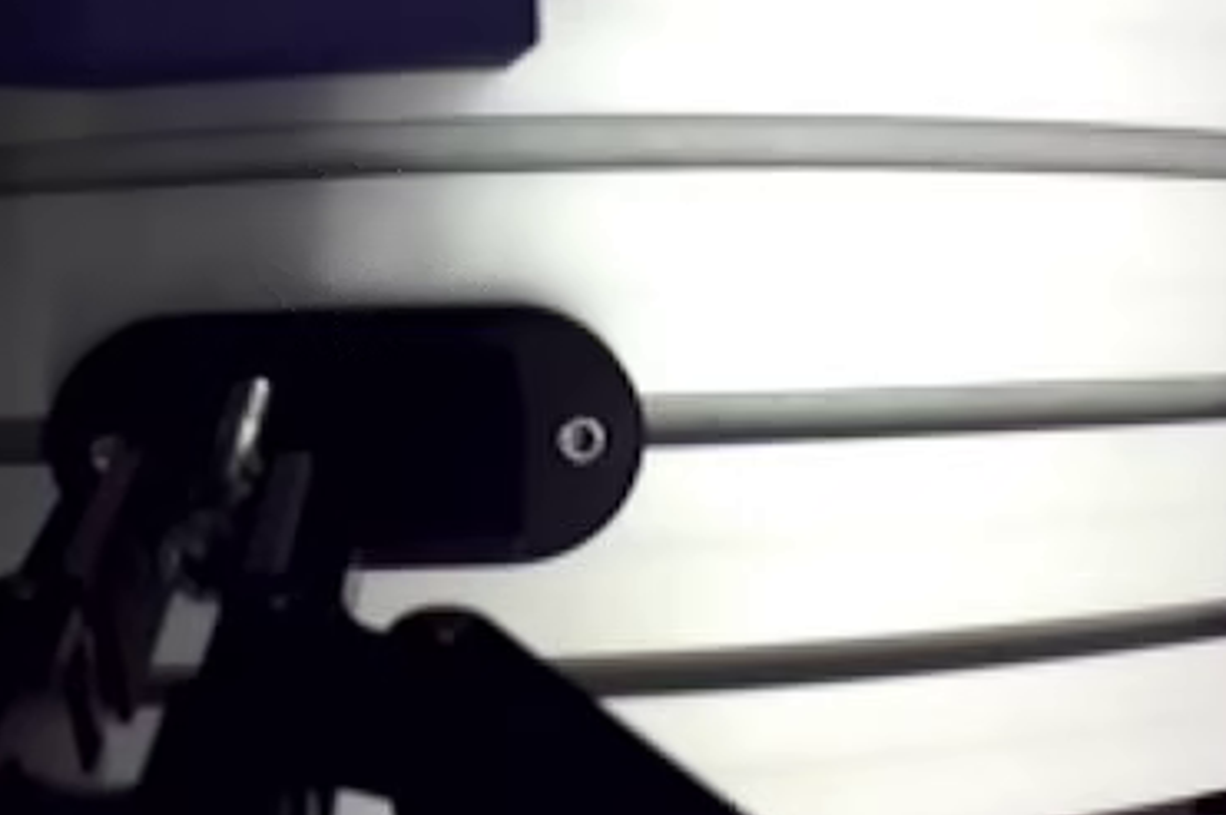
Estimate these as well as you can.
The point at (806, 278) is zero millimetres above the table.
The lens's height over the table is two hundred twenty millimetres.
